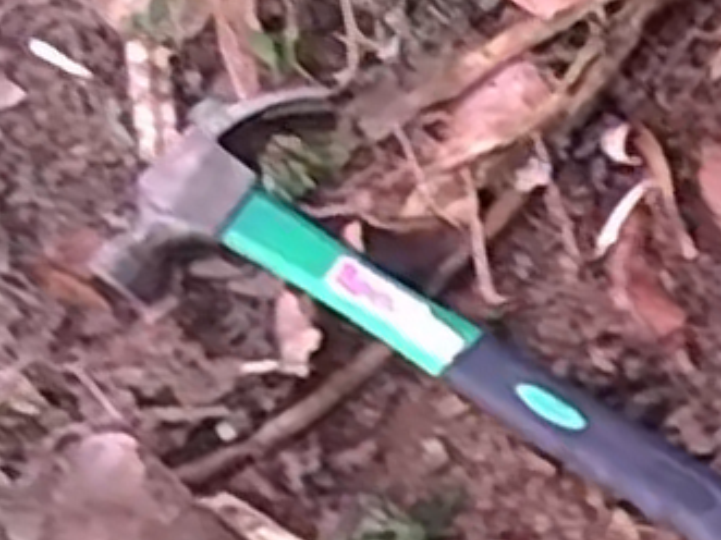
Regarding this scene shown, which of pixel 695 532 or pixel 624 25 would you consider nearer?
pixel 695 532

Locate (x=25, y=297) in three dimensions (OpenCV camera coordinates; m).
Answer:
(-0.113, 0.009, 0.536)

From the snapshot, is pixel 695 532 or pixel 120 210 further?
pixel 120 210

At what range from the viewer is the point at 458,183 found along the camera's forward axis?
0.534 meters

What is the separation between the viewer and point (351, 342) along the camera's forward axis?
0.530 metres

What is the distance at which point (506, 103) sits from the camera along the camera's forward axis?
542 millimetres

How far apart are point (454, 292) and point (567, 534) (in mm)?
90

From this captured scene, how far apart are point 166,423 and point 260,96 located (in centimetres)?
11.6

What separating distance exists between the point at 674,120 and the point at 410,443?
0.145 meters

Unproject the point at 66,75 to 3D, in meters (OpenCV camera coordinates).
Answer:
(-0.103, -0.069, 0.562)

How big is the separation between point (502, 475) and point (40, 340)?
16.2 cm

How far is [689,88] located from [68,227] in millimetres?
221

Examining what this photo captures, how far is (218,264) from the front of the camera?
53.9 cm

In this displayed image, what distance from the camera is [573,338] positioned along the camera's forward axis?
0.528 metres

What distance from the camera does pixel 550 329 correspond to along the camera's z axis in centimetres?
53.0

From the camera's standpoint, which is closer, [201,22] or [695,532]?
[695,532]

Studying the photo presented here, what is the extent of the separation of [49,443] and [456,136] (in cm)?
17.1

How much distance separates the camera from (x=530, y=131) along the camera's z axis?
53.4cm

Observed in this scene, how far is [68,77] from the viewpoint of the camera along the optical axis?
0.561m

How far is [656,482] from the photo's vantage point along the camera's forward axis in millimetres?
493

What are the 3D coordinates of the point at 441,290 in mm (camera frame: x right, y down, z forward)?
(28, 7, 537)
